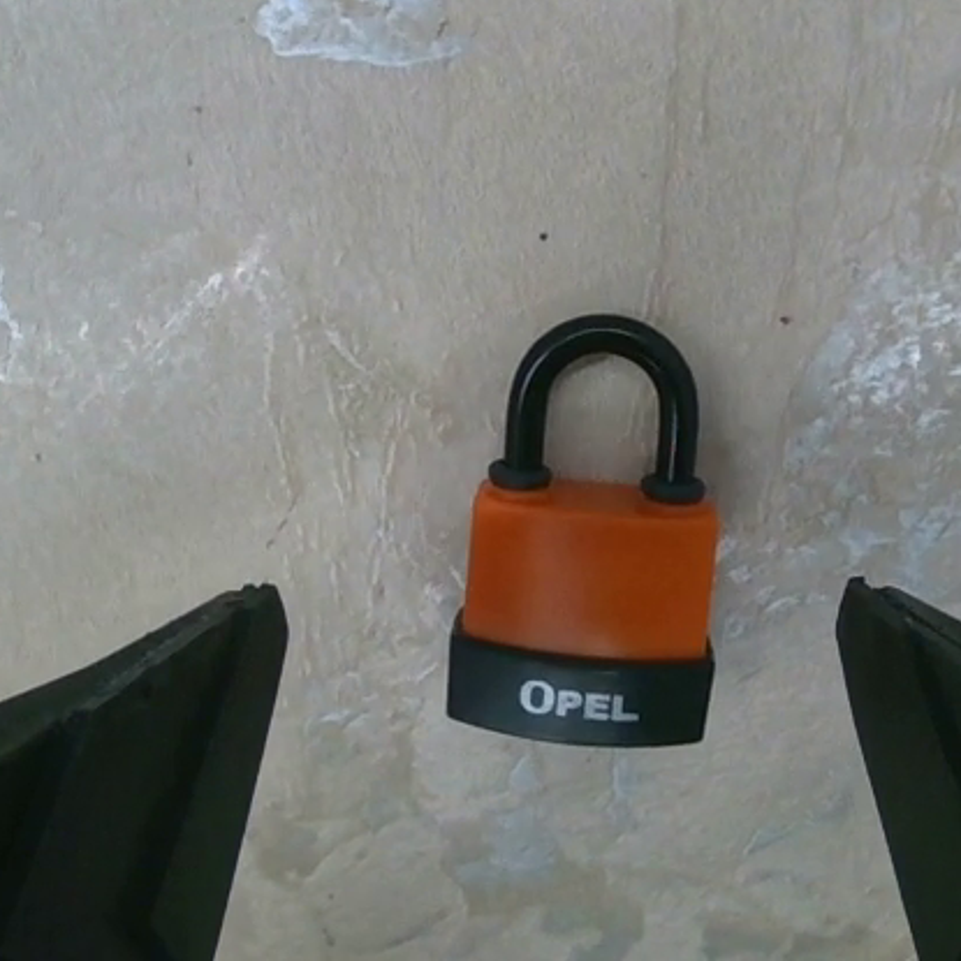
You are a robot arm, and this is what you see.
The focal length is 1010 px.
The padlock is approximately 4.1 cm in width.
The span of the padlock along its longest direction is 7.2 cm.
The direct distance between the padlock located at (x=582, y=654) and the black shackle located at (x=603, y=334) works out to 5.4 cm.
